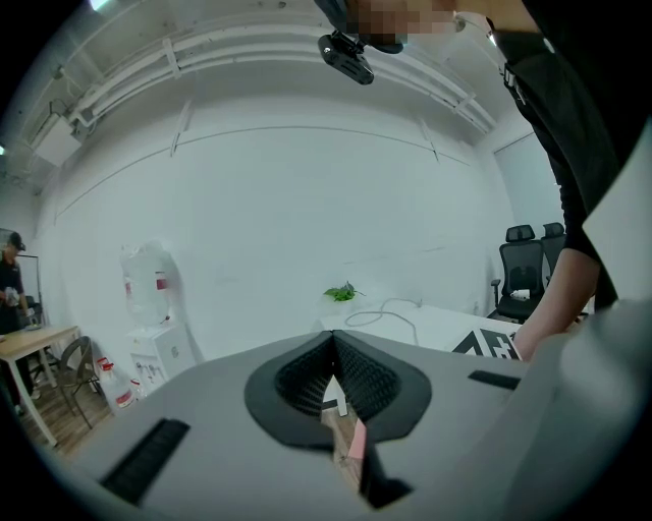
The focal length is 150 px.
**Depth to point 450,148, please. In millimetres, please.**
It's about 1441mm away.

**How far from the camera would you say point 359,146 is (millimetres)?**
I'd say 1079mm.

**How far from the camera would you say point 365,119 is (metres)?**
It's about 1.130m away.

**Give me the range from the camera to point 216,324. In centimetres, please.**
76.7cm, roughly.

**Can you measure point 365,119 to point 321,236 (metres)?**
Estimated: 1.250m.

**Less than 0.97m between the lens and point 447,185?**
No

